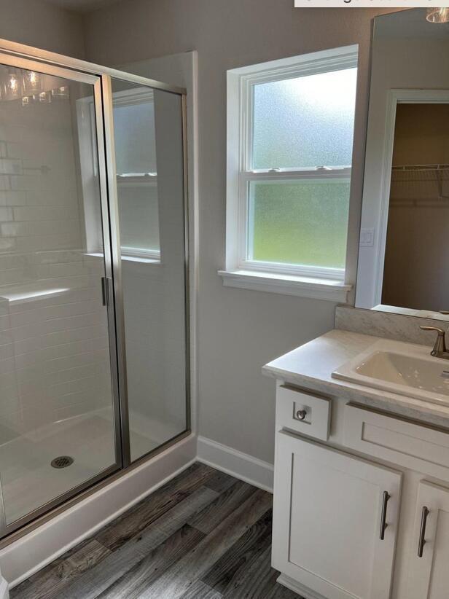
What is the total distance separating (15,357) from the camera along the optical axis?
94.0 inches

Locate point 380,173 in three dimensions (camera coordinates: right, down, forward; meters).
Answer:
(0.61, -0.49, 1.76)

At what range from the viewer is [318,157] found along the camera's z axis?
2.04m

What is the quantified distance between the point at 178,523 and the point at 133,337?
0.90m

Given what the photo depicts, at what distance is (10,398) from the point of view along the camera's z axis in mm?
2385

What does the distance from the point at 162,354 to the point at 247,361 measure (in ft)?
1.61

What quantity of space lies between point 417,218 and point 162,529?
173 cm

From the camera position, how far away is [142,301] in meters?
2.32

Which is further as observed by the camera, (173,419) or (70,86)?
(173,419)

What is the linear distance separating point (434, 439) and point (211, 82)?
1814 mm

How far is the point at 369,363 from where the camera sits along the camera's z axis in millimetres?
1592

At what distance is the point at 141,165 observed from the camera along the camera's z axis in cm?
224

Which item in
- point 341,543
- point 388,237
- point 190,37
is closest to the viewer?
point 341,543

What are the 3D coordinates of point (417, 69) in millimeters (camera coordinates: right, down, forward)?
(702, -837, 1643)

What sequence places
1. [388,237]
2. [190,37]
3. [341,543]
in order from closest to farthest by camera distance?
[341,543]
[388,237]
[190,37]

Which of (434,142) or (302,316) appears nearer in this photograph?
(434,142)

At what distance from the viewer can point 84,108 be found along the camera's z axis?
2059mm

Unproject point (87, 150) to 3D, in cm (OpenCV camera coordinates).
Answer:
(-65, -71, 214)

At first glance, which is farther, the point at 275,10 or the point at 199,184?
the point at 199,184

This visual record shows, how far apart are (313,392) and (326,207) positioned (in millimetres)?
946

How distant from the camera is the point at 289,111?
82.9 inches

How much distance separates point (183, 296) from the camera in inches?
96.5

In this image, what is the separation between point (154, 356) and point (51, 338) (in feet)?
1.99
